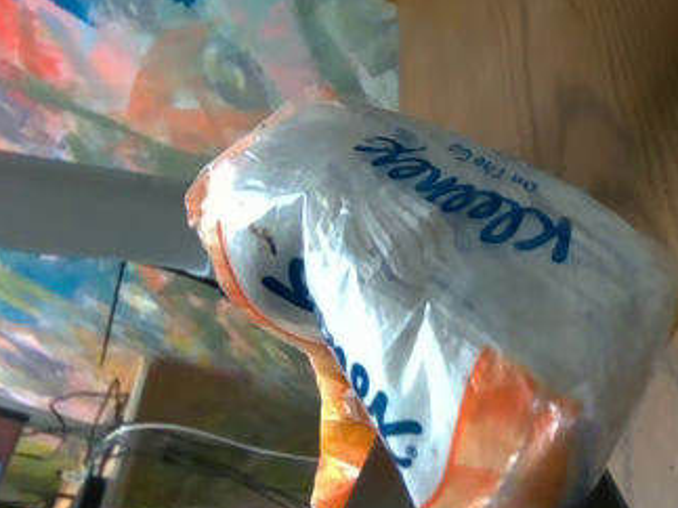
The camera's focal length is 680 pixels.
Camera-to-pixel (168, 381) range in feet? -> 5.8 feet
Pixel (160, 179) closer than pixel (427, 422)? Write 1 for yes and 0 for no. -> 0
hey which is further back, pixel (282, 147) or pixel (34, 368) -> pixel (34, 368)
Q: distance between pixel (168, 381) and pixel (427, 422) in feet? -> 5.8 feet
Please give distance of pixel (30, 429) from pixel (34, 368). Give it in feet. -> 0.6 feet
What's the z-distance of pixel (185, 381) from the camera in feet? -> 5.9 feet
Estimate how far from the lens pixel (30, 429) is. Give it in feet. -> 5.6 feet
